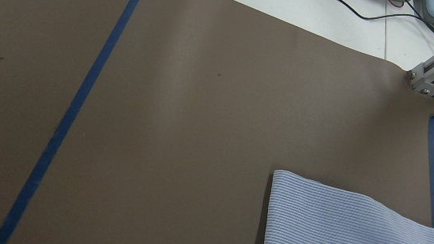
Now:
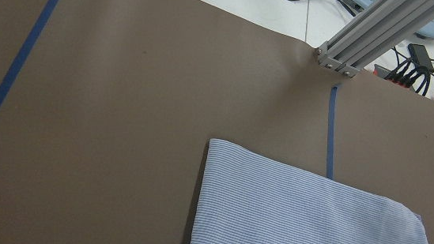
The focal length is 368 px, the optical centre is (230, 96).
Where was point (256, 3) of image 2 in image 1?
[329, 22]
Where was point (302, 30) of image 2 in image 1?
[380, 51]
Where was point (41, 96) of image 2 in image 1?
[110, 122]
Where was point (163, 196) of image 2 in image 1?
[243, 243]
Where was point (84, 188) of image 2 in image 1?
[155, 230]
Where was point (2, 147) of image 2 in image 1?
[68, 179]
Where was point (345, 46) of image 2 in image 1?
out of view
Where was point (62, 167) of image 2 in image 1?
[131, 204]
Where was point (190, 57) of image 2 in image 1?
[268, 80]
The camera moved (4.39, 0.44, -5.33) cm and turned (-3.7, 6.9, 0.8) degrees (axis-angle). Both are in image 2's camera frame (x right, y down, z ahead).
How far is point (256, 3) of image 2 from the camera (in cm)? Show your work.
Same point in image 1: (329, 22)
Lens distortion: small
Without the rotation = (329, 22) rotated by (3.7, -6.9, -0.8) degrees = (283, -2)
Parallax in x = 283 - 256 = 27 px
Pixels from centre = 283 - 230 = 53 px
Depth = (focal length × move right - pixels from centre × move ahead) / parallax = (368 × 4.39 - 53 × (-5.33)) / 27 = (1615.52 - (-282.49)) / 27 = 1898.01 / 27 = 70.3 cm
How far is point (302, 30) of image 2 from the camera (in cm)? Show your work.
Same point in image 1: (380, 51)
Lens distortion: small
Without the rotation = (380, 51) rotated by (3.7, -6.9, -0.8) degrees = (331, 27)
Parallax in x = 331 - 302 = 29 px
Pixels from centre = 331 - 230 = 101 px
Depth = (focal length × move right - pixels from centre × move ahead) / parallax = (368 × 4.39 - 101 × (-5.33)) / 29 = (1615.52 - (-538.33)) / 29 = 2153.85 / 29 = 74.3 cm
